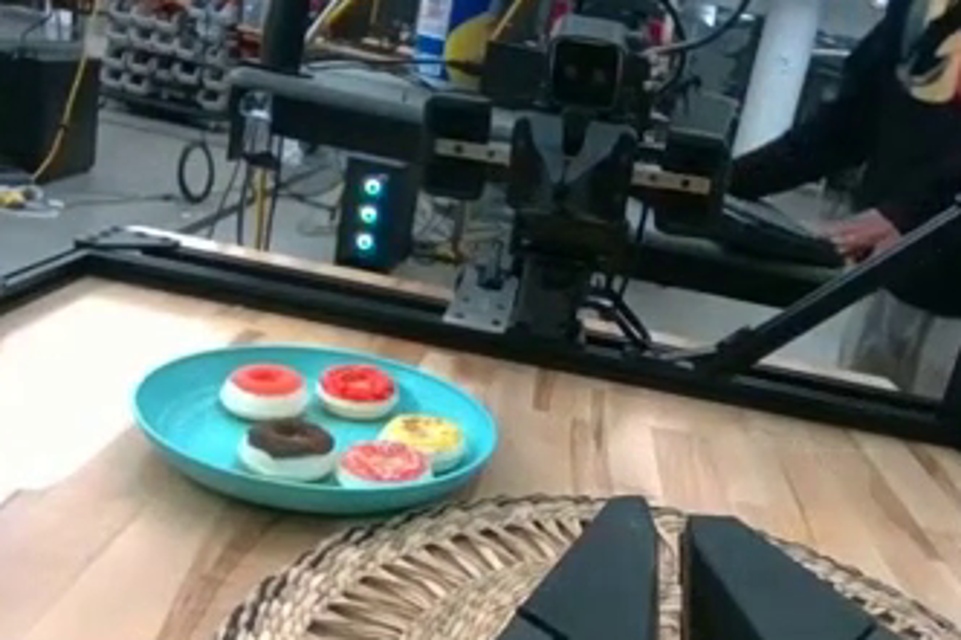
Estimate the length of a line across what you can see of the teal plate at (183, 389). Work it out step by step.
Physical span ≈ 16.0 cm
Edges: (138, 416), (493, 444)
Span in pixels = √((493 - 138)² + (444 - 416)²) = 356 px
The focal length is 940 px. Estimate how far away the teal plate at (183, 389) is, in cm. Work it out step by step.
Distance from the camera = focal length × physical span / span in pixels = 940 × 16.0 / 356 = 42.2 cm
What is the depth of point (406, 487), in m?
0.391
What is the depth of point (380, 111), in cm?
59.6
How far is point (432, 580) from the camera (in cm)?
36.2
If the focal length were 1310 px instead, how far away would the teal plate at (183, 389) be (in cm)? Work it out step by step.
Distance from the camera = focal length × physical span / span in pixels = 1310 × 16.0 / 356 = 58.9 cm
